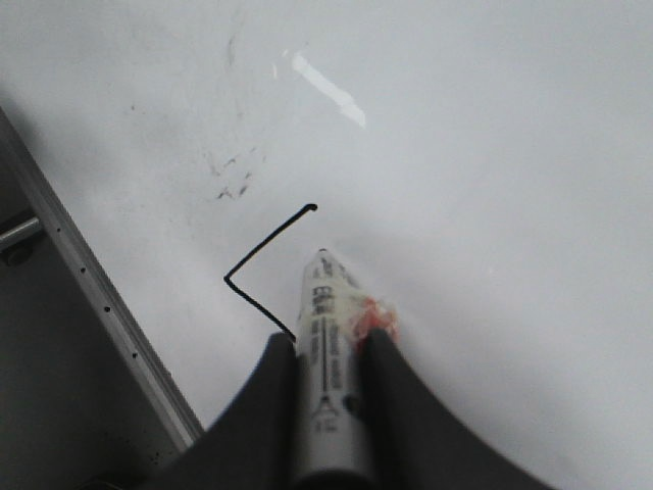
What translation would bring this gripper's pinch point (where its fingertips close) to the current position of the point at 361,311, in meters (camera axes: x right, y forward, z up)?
(0.008, 0.020, 0.011)

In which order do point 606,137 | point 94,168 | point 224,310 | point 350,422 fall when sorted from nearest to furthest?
point 350,422 < point 606,137 < point 224,310 < point 94,168

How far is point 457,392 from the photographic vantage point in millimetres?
180

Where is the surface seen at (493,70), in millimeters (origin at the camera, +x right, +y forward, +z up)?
(55, 171, 56)

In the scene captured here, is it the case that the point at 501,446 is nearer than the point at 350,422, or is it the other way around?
the point at 350,422

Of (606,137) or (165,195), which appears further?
(165,195)

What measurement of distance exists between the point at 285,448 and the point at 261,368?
0.77 inches

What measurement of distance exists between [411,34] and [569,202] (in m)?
0.083

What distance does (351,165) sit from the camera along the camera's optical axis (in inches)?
7.87

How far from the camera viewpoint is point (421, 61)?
0.184 metres

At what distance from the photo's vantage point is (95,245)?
288 mm

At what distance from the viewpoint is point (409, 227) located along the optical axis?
188mm

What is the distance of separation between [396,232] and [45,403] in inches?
48.95

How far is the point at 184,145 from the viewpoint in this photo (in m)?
0.248

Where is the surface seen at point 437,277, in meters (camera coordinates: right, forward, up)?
(0.039, 0.183, -0.016)

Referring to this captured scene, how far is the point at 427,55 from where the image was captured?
0.183 m

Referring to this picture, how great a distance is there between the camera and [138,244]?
0.268 meters

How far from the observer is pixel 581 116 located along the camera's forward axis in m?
0.158

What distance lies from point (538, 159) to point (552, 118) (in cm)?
1.3

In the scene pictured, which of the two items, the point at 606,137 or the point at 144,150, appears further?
the point at 144,150

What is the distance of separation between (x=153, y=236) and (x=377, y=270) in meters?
0.129

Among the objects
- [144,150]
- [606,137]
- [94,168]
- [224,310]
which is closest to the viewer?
[606,137]

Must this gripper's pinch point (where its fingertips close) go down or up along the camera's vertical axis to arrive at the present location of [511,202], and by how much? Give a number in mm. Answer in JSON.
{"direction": "up", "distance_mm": 43}

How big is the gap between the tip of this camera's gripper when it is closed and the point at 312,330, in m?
0.011

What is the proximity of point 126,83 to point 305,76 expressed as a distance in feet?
0.381

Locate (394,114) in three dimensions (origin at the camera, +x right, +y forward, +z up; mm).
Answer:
(24, 190, 45)

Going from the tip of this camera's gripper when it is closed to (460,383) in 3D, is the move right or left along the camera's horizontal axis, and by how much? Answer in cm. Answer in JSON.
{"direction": "right", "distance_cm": 4.6}
